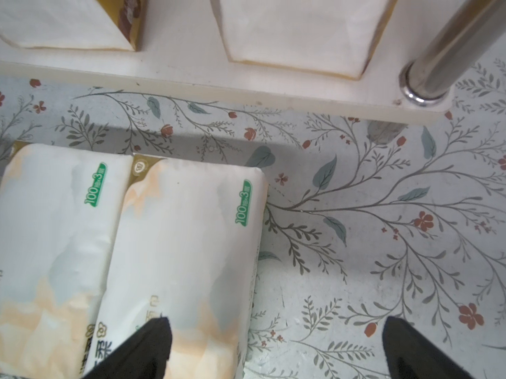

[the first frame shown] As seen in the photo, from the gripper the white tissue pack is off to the left.
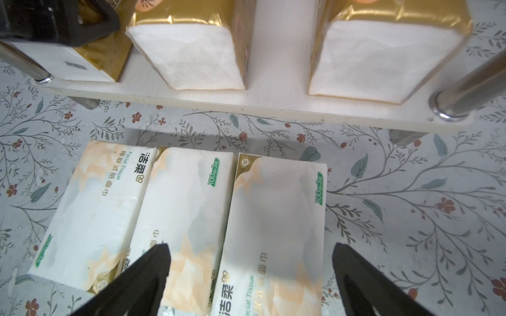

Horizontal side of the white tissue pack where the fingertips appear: right
